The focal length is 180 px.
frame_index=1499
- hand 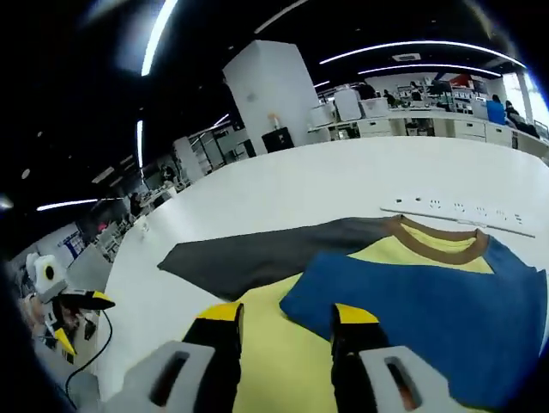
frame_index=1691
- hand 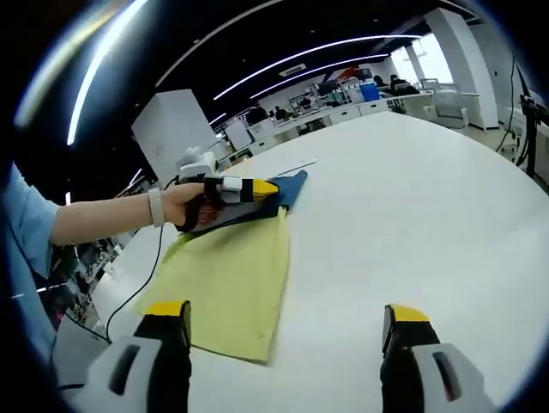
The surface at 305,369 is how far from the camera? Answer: roughly 3.9 inches
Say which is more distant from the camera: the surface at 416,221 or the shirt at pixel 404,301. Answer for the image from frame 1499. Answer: the surface at 416,221
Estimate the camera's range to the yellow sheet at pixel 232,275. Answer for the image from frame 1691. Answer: roughly 8.8 inches
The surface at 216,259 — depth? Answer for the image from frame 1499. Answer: roughly 11.0 inches
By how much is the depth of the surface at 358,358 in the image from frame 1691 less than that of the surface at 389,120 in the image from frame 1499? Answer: 56.9 inches
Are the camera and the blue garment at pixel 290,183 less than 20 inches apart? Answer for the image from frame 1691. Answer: yes
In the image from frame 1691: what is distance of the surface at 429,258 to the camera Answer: roughly 4.6 inches
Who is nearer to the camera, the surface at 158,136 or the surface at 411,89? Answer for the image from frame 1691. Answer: the surface at 411,89
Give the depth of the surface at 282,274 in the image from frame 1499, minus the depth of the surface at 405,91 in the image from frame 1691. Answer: -53.5 inches
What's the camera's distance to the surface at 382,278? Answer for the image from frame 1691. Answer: roughly 5.2 inches
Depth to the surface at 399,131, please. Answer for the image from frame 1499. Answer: roughly 74.2 inches
